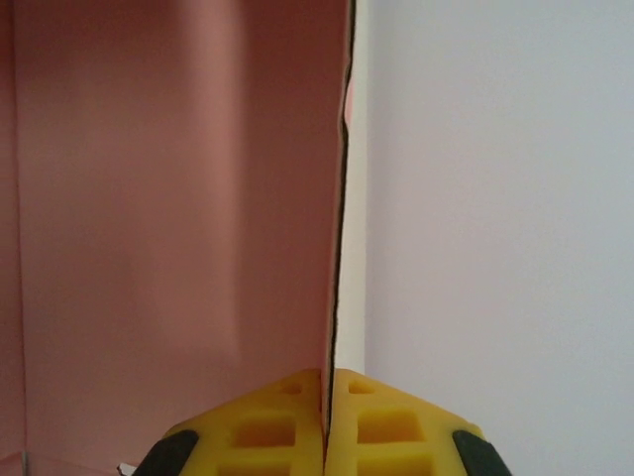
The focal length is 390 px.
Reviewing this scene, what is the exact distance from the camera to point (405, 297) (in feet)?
1.760

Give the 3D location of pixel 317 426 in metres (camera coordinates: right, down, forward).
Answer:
(0.000, 0.032, 0.066)

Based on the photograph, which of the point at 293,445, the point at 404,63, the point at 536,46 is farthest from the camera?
the point at 404,63

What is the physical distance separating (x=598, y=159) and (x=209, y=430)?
47.0 cm

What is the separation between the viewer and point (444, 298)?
513mm

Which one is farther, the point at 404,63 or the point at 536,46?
the point at 404,63

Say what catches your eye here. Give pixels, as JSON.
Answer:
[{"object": "upright pink wall", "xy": [168, 199]}]

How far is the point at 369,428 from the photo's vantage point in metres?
0.071

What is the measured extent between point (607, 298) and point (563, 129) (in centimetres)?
19.7

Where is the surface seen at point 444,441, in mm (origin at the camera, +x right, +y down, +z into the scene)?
(20, 32, 61)

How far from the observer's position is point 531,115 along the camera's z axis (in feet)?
1.354

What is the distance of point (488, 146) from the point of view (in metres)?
0.439

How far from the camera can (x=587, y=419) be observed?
479mm

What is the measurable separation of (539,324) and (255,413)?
49.6 cm

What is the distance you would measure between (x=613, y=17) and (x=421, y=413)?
0.459 meters

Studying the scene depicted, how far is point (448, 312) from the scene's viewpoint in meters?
0.517

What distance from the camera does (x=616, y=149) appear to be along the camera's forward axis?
0.390m

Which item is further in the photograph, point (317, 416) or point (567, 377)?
point (567, 377)
